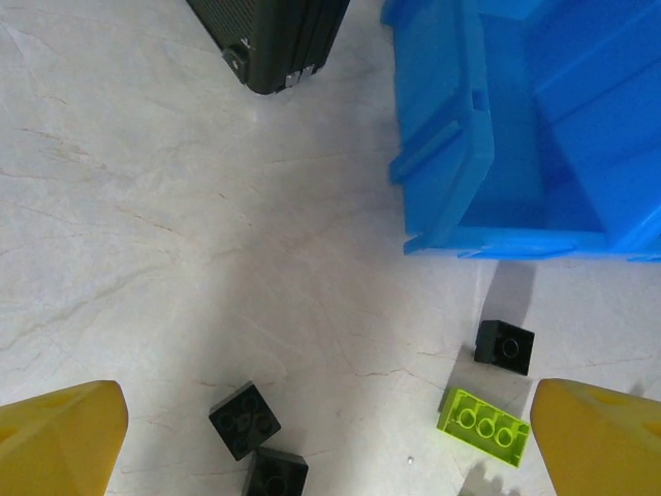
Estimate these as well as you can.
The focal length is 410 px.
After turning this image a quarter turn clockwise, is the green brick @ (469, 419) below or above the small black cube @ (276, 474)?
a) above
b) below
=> b) below
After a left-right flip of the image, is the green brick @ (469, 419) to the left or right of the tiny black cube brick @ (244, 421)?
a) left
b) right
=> a) left
